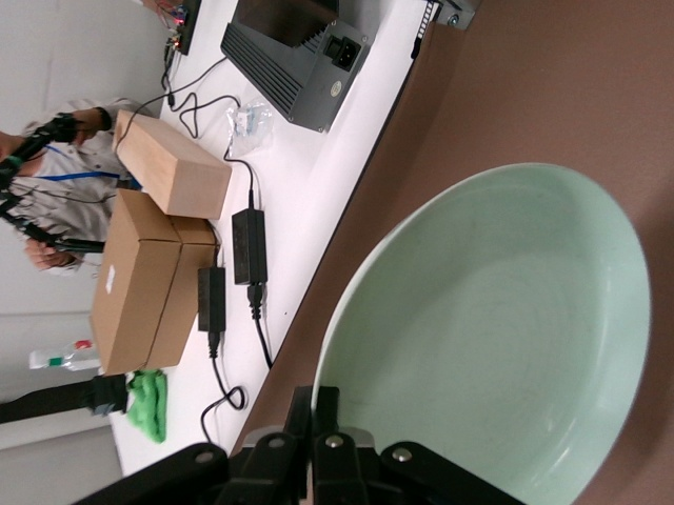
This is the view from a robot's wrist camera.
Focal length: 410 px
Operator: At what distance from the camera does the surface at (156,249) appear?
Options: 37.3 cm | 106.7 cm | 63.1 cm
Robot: 63.1 cm
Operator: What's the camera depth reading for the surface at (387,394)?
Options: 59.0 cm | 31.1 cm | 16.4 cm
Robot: 16.4 cm
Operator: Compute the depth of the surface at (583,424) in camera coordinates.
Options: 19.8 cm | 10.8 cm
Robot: 19.8 cm
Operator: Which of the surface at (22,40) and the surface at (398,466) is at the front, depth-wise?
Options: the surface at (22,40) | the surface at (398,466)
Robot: the surface at (398,466)
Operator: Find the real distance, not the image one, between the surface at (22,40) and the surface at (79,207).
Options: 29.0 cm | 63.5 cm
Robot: 63.5 cm
